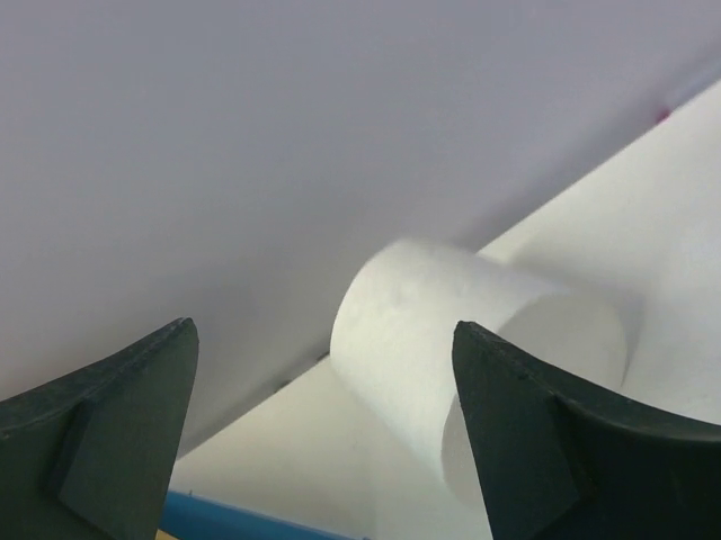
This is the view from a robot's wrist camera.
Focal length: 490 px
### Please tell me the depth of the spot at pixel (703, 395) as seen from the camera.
Approximately 21.8cm.

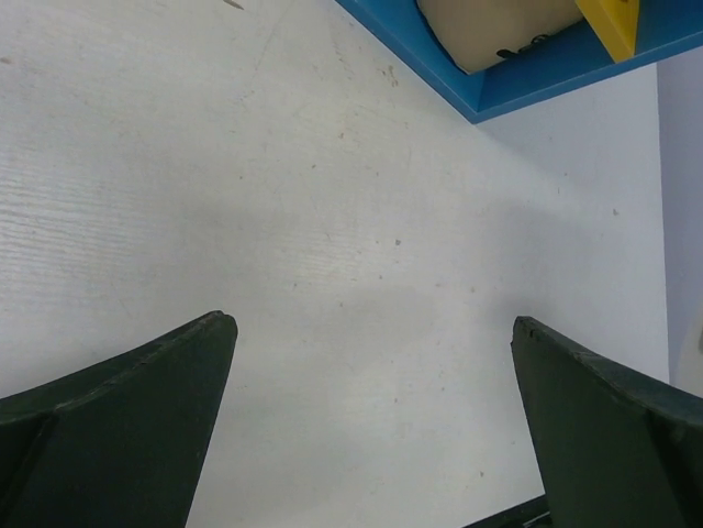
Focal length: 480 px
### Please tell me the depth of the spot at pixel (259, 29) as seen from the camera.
Approximately 29.5cm.

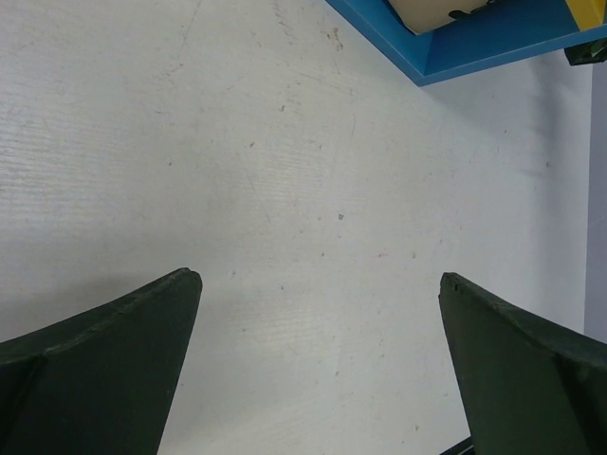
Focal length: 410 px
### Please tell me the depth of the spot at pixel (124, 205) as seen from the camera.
Approximately 20.7cm.

